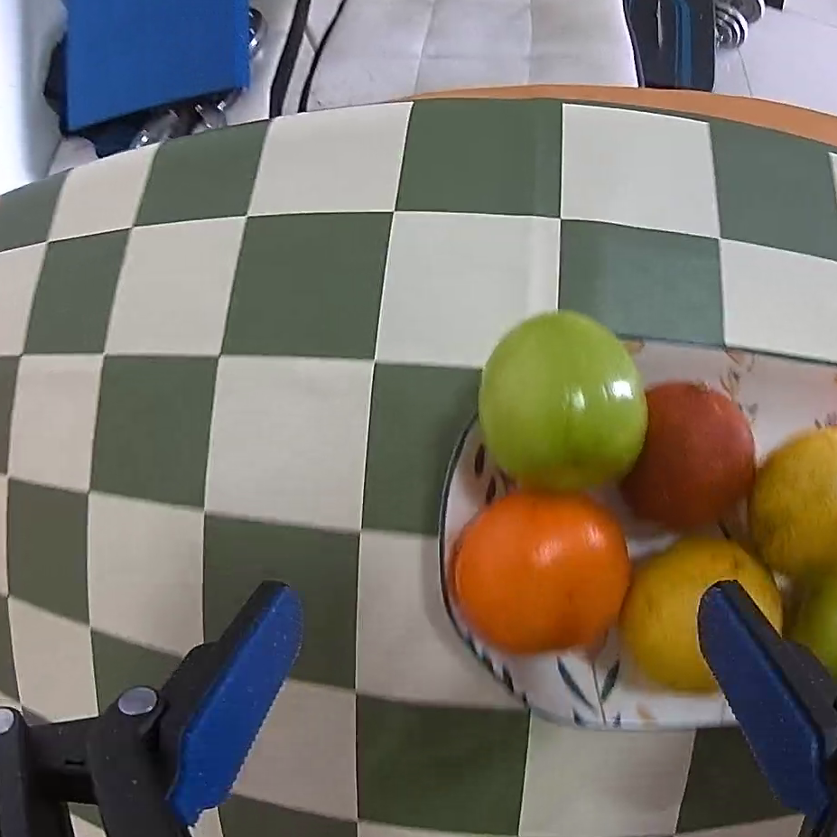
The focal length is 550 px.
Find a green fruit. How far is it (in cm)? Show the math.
Location: (561, 394)
Opposite edges: (538, 315), (582, 488)
Size in pixels = √((582 − 538)² + (488 − 315)²) = 179 px
Physical size ≈ 5.7 cm
Depth = focal length × physical size ÷ size in pixels = 550 × 5.7 ÷ 179 = 17.5 cm
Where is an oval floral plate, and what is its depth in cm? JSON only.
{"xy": [585, 687], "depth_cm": 21.0}
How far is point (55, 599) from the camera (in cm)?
23.3
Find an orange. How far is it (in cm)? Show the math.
Location: (540, 565)
Opposite edges: (452, 572), (630, 572)
Size in pixels = 630 − 452 = 178 px
Physical size ≈ 6.2 cm
Depth = focal length × physical size ÷ size in pixels = 550 × 6.2 ÷ 178 = 19.2 cm
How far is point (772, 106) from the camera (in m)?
0.26
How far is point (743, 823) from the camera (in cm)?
21.7
